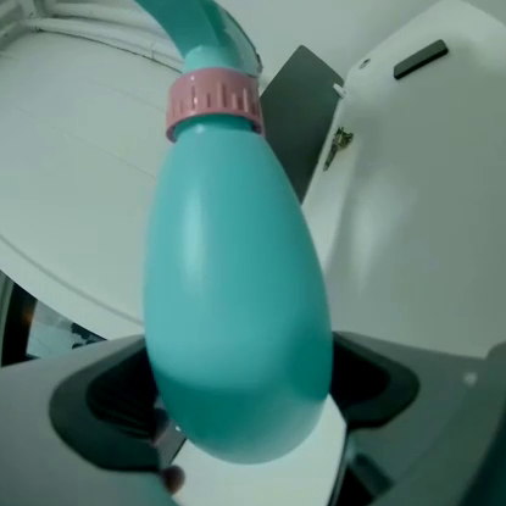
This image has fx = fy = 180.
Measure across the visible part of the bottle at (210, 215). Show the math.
Actual span ≈ 6.1 cm
Edge pixels: (149, 223), (297, 204)
Span in the image = √((297 - 149)² + (223 - 204)²) = 149 px
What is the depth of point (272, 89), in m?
0.423
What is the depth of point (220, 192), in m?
0.061
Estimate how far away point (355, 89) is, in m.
0.459
